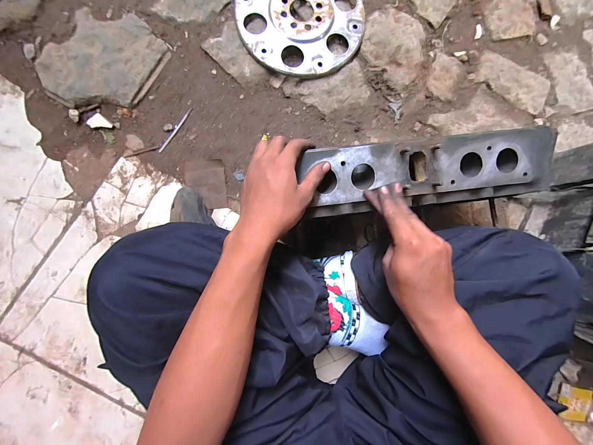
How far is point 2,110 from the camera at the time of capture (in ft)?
1.49

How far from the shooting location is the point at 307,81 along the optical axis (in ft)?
1.71

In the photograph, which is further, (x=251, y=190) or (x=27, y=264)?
(x=27, y=264)

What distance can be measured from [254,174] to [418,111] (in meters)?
0.44

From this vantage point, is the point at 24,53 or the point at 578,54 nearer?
the point at 24,53

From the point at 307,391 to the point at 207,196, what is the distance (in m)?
0.39

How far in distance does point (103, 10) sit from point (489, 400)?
0.83 m

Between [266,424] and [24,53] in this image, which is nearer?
[266,424]

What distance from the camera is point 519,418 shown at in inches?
9.25

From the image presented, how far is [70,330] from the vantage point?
45.4cm

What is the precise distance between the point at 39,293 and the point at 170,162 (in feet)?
1.08

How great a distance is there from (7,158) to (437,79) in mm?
865

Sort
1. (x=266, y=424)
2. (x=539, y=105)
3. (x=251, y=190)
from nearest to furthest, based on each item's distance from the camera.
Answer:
(x=251, y=190)
(x=266, y=424)
(x=539, y=105)

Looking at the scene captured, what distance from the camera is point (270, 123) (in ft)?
1.70

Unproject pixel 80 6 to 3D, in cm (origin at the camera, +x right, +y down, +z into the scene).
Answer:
(-40.2, -40.3, 46.7)

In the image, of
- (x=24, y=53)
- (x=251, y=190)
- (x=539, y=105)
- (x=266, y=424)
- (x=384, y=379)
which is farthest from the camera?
(x=539, y=105)

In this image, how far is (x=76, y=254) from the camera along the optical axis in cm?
46.2

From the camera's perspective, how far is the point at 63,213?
466 millimetres

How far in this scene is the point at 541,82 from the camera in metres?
0.58

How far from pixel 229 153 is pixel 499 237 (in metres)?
0.47

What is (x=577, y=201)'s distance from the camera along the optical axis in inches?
19.36

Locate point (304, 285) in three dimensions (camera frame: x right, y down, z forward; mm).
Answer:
(11, 89, 355)

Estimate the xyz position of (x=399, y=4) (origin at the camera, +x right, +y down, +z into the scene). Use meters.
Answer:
(0.228, -0.482, 0.557)
